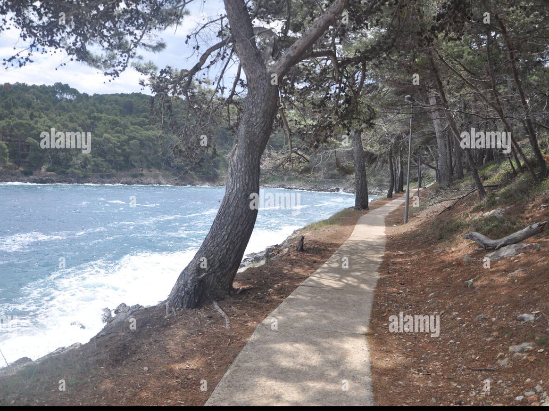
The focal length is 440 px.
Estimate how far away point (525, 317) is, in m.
5.492
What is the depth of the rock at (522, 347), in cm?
495.7
